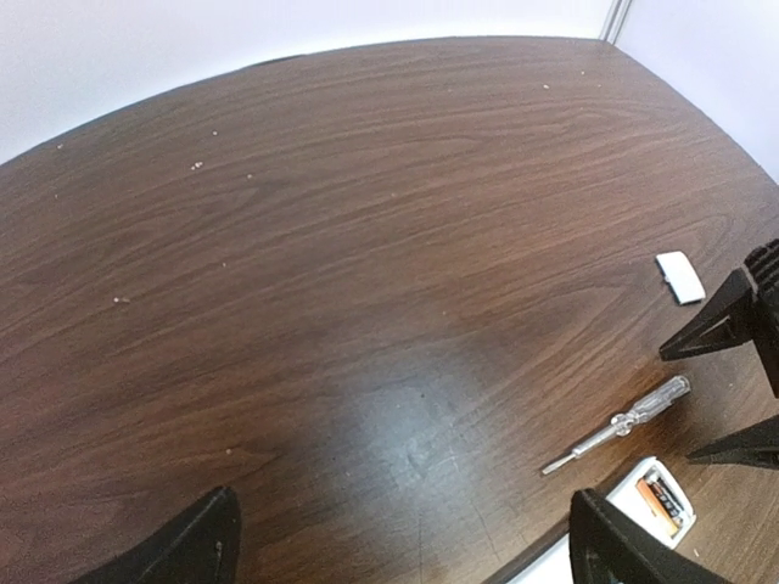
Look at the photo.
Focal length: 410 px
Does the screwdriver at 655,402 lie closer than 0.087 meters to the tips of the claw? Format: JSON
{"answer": false}

